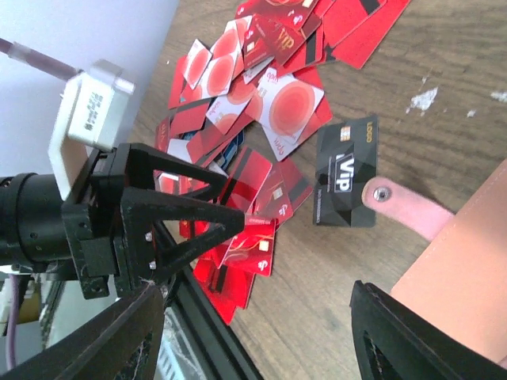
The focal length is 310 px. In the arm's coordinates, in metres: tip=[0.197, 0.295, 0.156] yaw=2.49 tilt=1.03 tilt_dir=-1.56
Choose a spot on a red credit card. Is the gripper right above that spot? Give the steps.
Red credit card: at (249, 255)
Where the gripper would land: (418, 294)
Offset right in the image ≈ -0.152 m
Offset up in the image ≈ 0.033 m
Image right, in the arm's axes = (cos(yaw), sin(yaw)) = (cos(2.49), sin(2.49)) = (-0.795, 0.606)
Image up, in the arm's axes = (-sin(yaw), cos(yaw)) = (-0.606, -0.795)
Move = offset right × image right + offset up × image up = -0.152 × (-0.795, 0.606) + 0.033 × (-0.606, -0.795) = (0.101, -0.118) m
Target = tip + move = (0.197, 0.295) + (0.101, -0.118) = (0.298, 0.177) m
Length of the move = √(0.101² + (-0.118)²) = 0.155 m
Lined up (within 0.02 m)? 0.155 ≥ 0.02, so no
